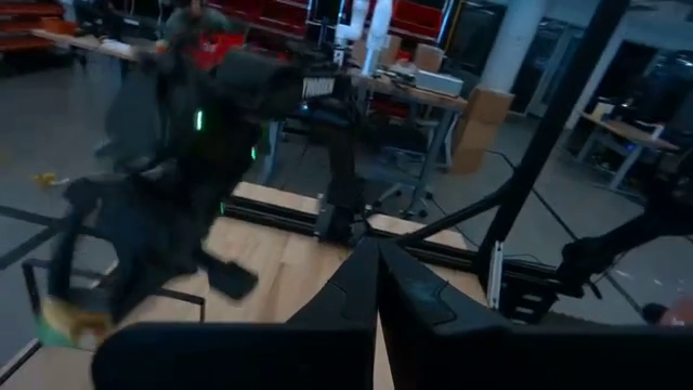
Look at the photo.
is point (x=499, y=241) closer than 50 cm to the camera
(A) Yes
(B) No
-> B
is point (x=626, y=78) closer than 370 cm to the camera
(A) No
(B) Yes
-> A
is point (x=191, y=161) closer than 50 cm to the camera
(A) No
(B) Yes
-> B
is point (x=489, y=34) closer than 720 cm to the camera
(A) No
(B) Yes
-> B
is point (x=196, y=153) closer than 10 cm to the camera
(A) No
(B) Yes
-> A
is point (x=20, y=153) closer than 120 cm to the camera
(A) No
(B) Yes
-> A
